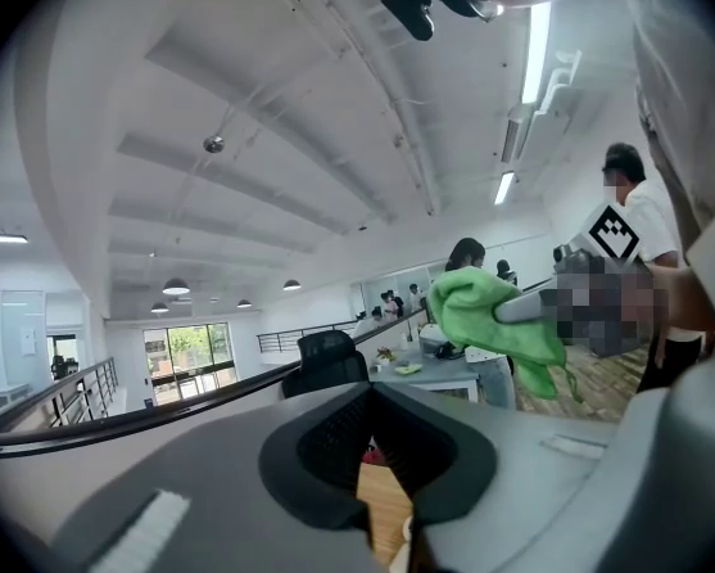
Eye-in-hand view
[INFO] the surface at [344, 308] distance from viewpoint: 582 cm
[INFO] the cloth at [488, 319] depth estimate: 19 cm
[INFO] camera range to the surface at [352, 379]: 101 cm
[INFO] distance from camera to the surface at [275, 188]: 339 cm
